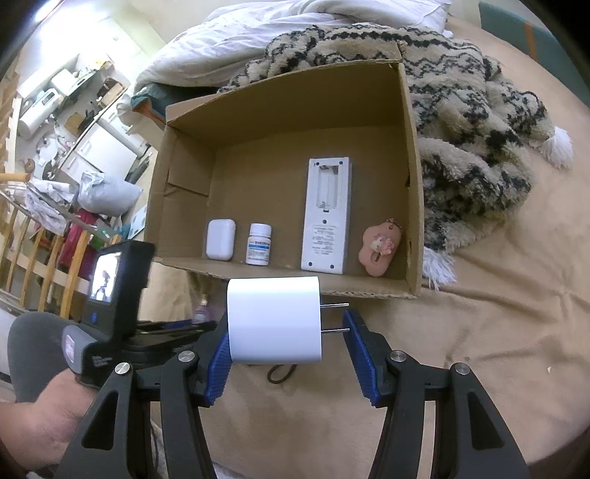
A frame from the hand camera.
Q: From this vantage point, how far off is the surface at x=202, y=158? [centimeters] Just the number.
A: 29.9
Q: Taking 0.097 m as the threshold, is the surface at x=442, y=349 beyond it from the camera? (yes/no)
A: yes
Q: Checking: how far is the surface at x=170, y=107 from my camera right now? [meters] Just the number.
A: 0.230
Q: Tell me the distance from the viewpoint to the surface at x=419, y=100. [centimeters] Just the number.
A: 21.8
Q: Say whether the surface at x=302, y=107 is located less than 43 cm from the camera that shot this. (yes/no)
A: yes
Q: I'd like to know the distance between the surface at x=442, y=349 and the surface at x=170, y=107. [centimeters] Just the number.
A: 42.9
